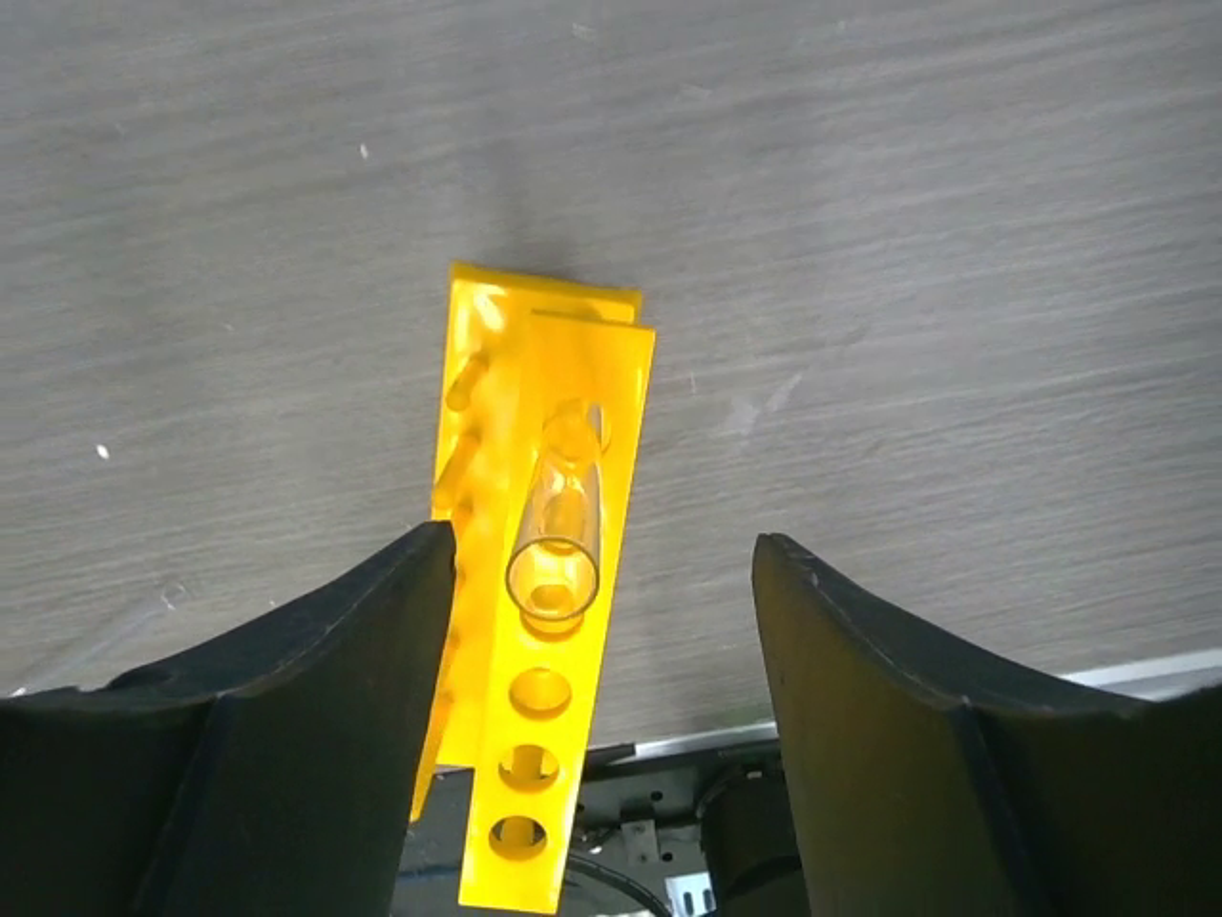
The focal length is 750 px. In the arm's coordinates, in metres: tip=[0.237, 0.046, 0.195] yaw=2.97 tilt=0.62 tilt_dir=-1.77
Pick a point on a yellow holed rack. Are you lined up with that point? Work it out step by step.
Yellow holed rack: pixel (548, 358)
Going straight down, the gripper lands at: (601, 446)
Error right in the picture ≈ -0.016 m
Error up in the picture ≈ 0.027 m
Picture right, in the arm's axes = (cos(yaw), sin(yaw)) = (cos(2.97), sin(2.97)) = (-0.985, 0.171)
Picture up, in the arm's axes = (-sin(yaw), cos(yaw)) = (-0.171, -0.985)
Move = error right × picture right + error up × picture up = -0.016 × (-0.985, 0.171) + 0.027 × (-0.171, -0.985) = (0.011, -0.029) m
Goal = tip + move = (0.237, 0.046) + (0.011, -0.029) = (0.248, 0.017) m
Length of the move = √(0.011² + (-0.029)²) = 0.031 m
Lined up (within 0.02 m)? 0.031 ≥ 0.02, so no
